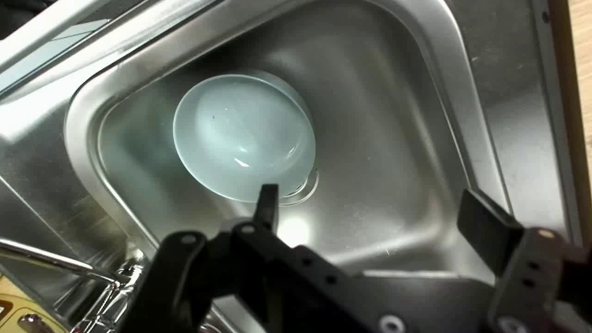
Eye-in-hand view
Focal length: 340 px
the depth at the pale bowl at (240, 134)? (Unit: cm)
Answer: about 47.5 cm
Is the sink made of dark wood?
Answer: No, the sink is shiny silver metal.
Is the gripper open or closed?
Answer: The gripper is open.
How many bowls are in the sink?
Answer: One bowl.
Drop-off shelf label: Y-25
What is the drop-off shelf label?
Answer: Y-25
